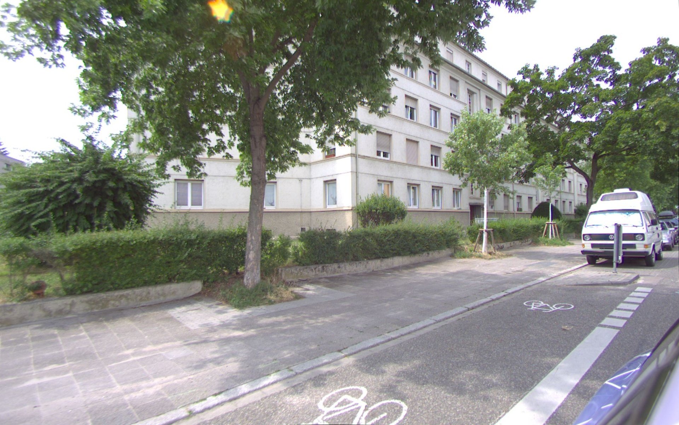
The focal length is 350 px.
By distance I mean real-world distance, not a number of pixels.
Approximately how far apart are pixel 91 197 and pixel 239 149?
14.1 ft

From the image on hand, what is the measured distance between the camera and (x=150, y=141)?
6914mm

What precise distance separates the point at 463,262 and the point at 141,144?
1019cm

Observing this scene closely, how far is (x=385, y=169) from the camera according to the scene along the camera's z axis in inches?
887

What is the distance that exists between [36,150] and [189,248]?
17.9 feet

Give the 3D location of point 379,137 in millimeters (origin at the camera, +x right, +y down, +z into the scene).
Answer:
(2860, -4363, 22578)

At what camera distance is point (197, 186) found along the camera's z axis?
2108 centimetres

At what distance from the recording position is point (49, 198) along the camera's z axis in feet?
28.5

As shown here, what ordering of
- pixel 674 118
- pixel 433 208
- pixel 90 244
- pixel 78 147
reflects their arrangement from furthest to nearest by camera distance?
pixel 433 208 > pixel 674 118 > pixel 78 147 > pixel 90 244

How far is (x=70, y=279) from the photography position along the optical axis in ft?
18.9

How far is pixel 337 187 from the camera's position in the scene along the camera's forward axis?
21.4 metres

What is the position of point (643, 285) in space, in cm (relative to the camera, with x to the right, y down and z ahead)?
(673, 161, 767)

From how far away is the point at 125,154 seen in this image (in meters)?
10.2

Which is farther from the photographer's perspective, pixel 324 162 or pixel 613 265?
pixel 324 162

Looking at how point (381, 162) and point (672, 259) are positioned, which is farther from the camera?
point (381, 162)

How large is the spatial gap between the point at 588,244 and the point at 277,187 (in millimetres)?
16425

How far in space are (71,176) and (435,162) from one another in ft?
77.4

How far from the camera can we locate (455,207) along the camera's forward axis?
94.3ft

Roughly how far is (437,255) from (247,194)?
1293cm

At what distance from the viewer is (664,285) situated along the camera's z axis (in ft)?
25.3

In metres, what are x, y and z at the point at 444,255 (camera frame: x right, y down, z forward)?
(4.22, 1.76, 13.57)

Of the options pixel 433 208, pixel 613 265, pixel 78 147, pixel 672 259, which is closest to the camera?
pixel 78 147

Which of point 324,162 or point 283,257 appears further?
point 324,162
